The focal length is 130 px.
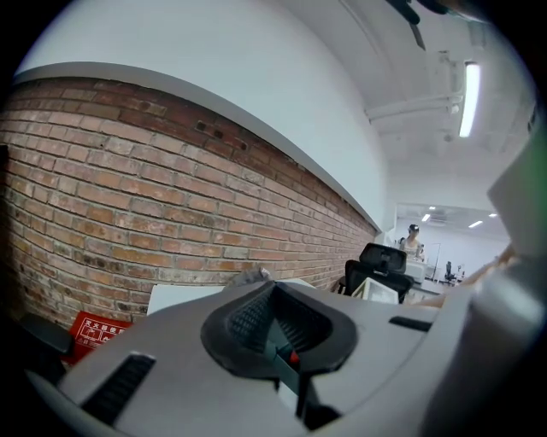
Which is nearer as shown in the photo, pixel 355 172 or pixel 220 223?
pixel 220 223

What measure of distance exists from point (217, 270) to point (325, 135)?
90.8 cm

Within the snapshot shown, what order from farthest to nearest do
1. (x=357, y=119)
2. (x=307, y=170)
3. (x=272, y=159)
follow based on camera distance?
1. (x=357, y=119)
2. (x=307, y=170)
3. (x=272, y=159)

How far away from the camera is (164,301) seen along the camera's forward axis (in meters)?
0.295

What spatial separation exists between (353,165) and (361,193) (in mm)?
306

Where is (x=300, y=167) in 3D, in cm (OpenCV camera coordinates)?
(15.9, -30.8, 74.3)

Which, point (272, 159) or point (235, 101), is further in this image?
point (272, 159)

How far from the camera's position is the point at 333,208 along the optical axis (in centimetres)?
103.6

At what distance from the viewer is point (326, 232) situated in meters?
0.995

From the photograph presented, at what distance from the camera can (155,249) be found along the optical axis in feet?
1.171

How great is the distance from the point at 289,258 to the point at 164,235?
0.643 metres

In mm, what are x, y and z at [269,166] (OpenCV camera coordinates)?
(-22, -256, 612)

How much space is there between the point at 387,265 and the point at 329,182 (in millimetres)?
672

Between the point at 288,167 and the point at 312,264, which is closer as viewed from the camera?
the point at 288,167

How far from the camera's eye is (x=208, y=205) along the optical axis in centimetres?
46.3

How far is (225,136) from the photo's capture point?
46.4 centimetres

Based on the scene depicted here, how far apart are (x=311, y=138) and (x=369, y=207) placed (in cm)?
124.4

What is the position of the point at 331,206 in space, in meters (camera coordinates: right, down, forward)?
(0.468, -0.101, 1.006)

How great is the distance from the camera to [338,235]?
1.147 metres

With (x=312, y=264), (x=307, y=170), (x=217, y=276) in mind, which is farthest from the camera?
(x=312, y=264)

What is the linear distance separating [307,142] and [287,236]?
0.514m

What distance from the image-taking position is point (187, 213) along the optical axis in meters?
0.420

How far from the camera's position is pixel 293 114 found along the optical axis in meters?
0.496
